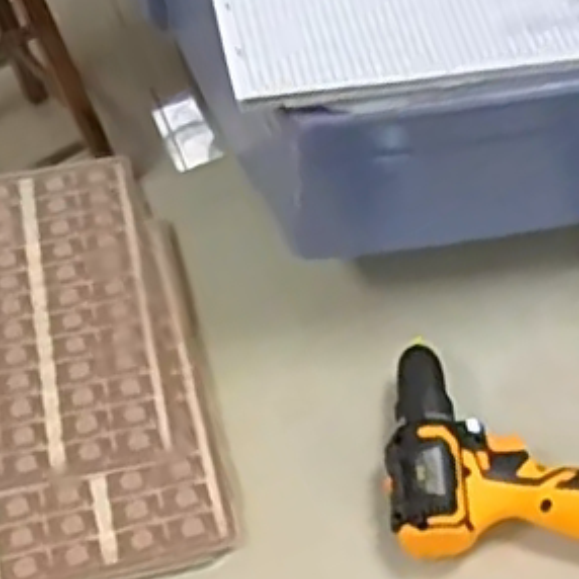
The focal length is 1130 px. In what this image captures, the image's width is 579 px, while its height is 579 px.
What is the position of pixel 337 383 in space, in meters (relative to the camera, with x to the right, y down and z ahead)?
(0.037, 0.073, 0.871)

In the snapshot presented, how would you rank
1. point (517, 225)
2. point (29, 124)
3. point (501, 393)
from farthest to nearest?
point (29, 124), point (517, 225), point (501, 393)

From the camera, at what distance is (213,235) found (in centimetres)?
96.3

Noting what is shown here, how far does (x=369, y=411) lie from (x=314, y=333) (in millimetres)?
89

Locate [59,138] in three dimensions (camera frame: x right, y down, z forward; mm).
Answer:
(-401, -263, 2012)

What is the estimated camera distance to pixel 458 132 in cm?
95.7

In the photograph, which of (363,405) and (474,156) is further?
(474,156)

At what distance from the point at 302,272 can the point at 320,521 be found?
23.1 centimetres

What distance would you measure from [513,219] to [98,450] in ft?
1.350

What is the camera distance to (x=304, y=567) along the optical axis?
79.5 cm

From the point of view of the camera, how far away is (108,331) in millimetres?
901

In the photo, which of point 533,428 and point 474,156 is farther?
point 474,156

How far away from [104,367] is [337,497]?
212 millimetres

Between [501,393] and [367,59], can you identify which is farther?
[501,393]

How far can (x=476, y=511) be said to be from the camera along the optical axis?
772 millimetres

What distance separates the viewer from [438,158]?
0.958m

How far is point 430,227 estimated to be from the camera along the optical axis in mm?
972

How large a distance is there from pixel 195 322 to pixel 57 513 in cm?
18.8

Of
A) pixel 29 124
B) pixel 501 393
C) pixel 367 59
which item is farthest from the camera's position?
pixel 29 124

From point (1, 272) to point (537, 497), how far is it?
1.537ft

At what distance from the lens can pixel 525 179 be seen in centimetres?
98.2

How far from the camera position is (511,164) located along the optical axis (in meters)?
0.977

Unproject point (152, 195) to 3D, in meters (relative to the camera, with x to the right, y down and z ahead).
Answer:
(-0.119, -0.082, 0.999)
